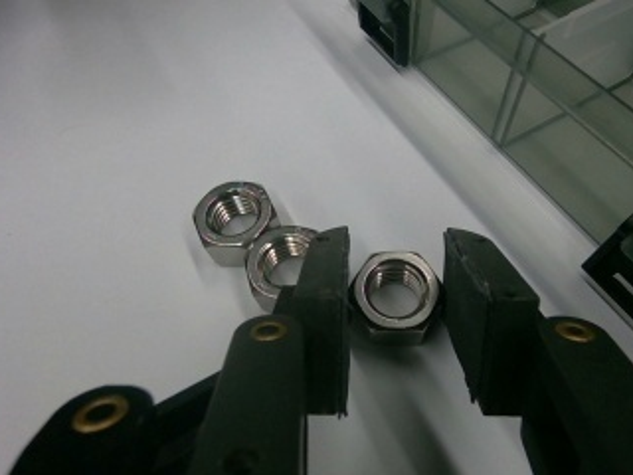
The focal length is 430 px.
### The nut at pixel 238,198 less wide than 4.4 cm? (Y/N)
Y

